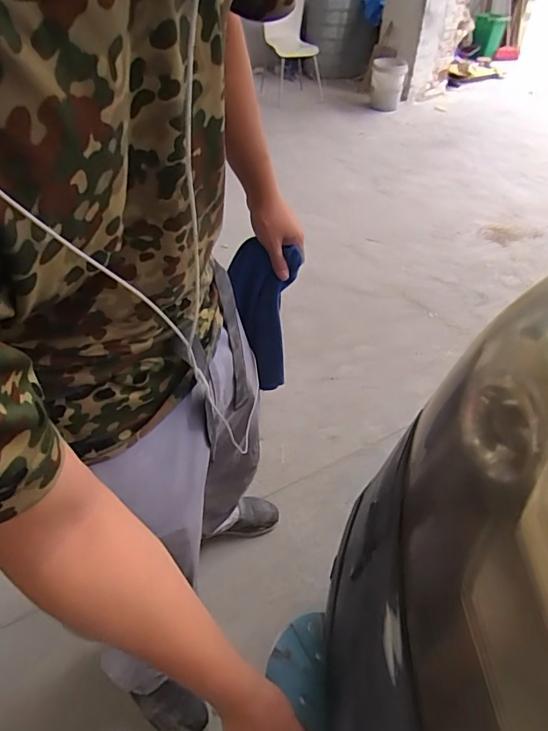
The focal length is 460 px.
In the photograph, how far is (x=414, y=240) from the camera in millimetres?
2310

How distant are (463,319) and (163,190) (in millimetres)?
1675

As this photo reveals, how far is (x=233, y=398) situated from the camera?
690 mm

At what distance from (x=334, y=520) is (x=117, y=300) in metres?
1.029

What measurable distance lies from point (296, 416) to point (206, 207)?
4.076 feet

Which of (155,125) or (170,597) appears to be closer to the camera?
(155,125)

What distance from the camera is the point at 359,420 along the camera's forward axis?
1.477 metres

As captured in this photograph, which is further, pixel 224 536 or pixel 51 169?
pixel 224 536

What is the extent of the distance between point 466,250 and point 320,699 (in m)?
2.107

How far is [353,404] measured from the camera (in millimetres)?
1535

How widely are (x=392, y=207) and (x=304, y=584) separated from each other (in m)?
2.159

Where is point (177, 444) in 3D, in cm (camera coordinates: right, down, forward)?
(-11.3, 9.2, 54.1)

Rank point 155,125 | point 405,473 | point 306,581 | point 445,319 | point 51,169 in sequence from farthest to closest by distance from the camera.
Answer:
point 445,319 > point 306,581 > point 405,473 > point 155,125 > point 51,169

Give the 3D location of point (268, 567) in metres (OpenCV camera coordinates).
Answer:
(-0.014, 0.502, 1.157)

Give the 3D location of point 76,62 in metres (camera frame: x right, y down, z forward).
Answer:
(-0.085, -0.131, 0.200)

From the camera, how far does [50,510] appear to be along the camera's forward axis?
1.057ft

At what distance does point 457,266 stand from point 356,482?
127.0cm

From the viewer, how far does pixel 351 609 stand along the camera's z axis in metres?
0.495

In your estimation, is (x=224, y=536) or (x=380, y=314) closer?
(x=224, y=536)

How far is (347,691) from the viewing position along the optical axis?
448mm

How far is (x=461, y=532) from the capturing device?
45.6cm

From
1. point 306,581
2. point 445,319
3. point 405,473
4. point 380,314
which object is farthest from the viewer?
point 380,314

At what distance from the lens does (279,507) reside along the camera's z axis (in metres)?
1.260
